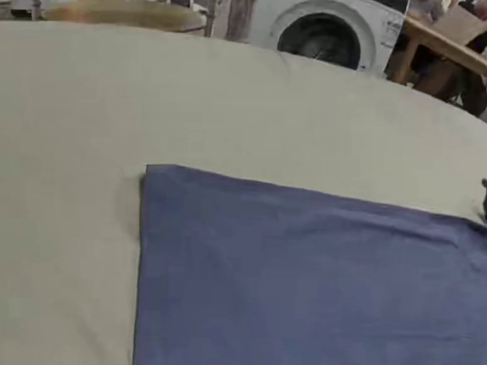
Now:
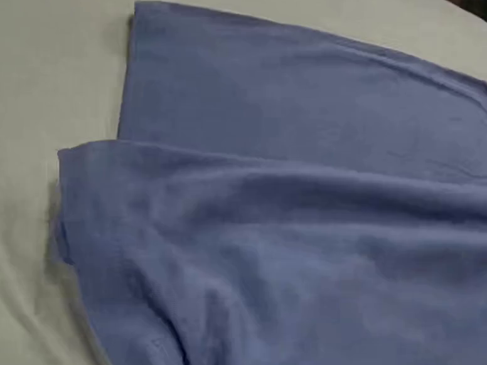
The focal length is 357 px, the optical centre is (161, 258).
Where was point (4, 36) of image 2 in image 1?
[18, 188]
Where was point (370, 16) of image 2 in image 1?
[364, 148]
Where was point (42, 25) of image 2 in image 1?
[56, 179]
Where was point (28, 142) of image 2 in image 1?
[52, 341]
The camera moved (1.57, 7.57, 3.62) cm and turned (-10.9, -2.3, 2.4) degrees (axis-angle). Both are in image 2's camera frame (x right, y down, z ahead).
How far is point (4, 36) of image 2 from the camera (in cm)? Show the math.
In image 1: (18, 188)
Lens distortion: too large to triangulate
Depth ≈ 24.3 cm
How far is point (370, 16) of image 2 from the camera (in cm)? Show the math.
In image 1: (364, 148)
Lens distortion: too large to triangulate
Depth ≈ 35.0 cm
